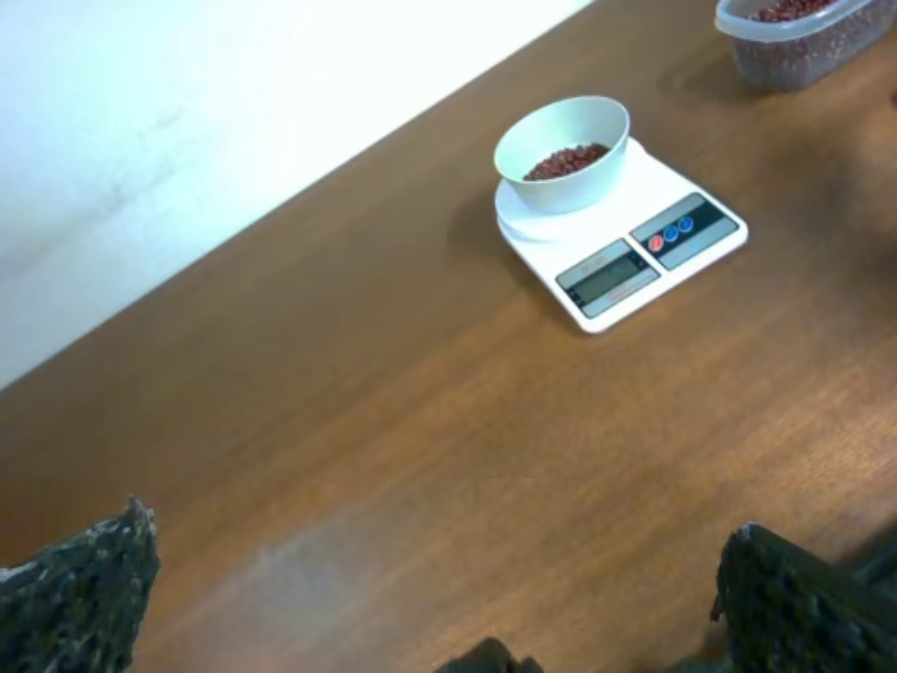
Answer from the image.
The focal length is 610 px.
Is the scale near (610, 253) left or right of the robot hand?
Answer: From what I can see, right.
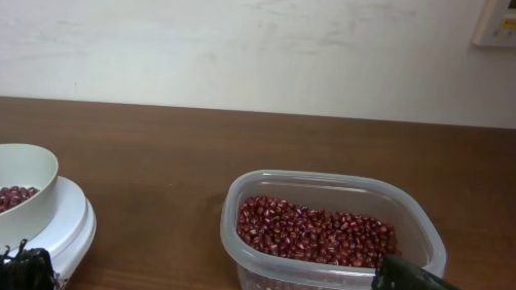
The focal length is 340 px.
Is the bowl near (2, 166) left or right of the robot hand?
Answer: From what I can see, left.
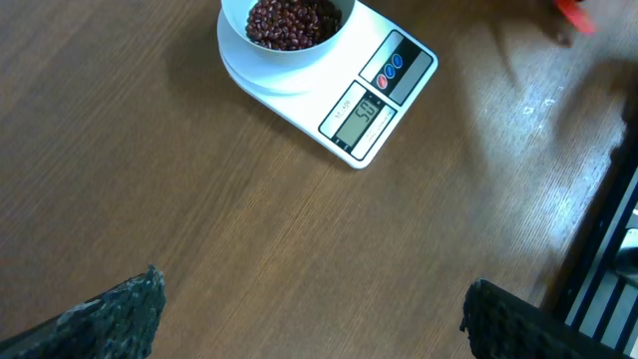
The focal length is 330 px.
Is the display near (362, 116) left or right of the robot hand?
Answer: From what I can see, right.
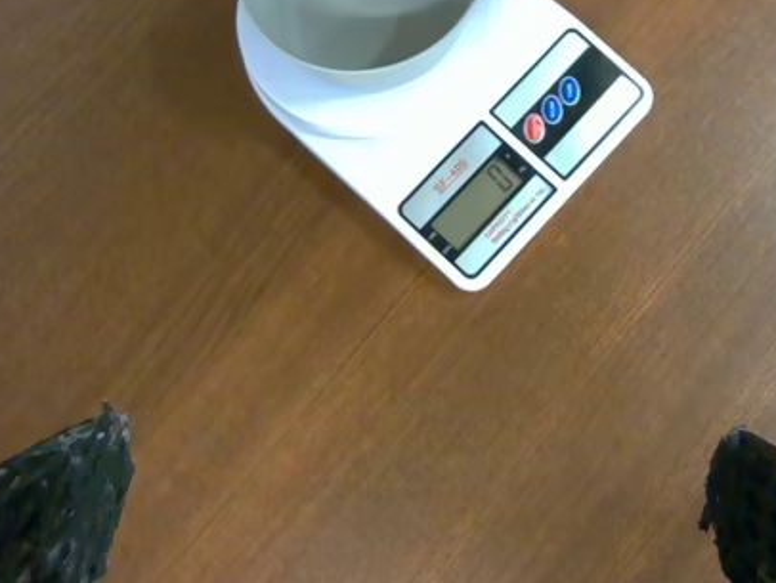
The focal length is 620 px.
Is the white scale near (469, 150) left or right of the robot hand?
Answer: From what I can see, right.
